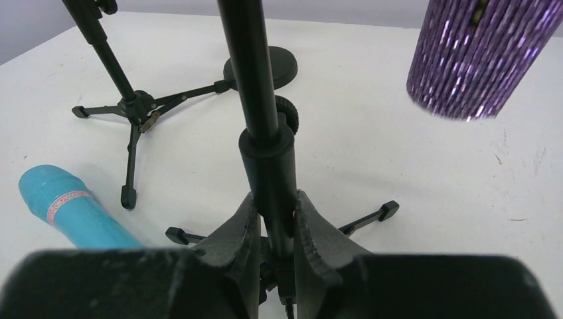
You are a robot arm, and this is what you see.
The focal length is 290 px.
### Sideways, where's the glittery purple microphone compared to the fingertips?
2.8 inches to the right

### Along the approach axis, how far is the small black tripod stand @ (139, 107) ahead of the jaws?
6.9 inches

### Distance from the jaw tips to the glittery purple microphone along the approach axis?
0.4 inches

